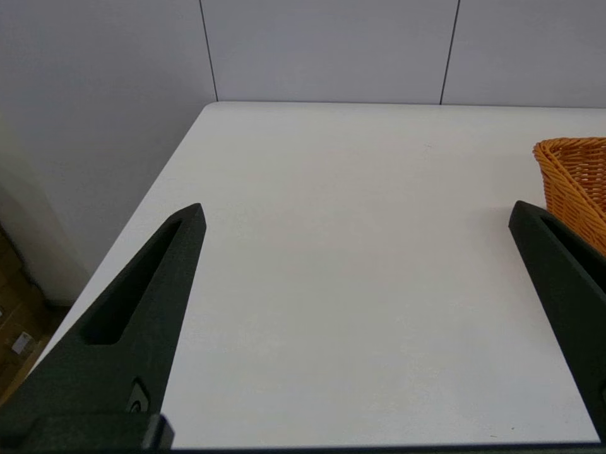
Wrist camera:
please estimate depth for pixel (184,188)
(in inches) About 20.7 inches
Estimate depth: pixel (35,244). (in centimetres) About 107.5 centimetres
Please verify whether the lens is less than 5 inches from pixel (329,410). Nope
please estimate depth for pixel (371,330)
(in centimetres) About 34.8 centimetres
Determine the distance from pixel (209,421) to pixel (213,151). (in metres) About 0.397 metres
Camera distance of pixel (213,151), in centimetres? About 59.7 centimetres
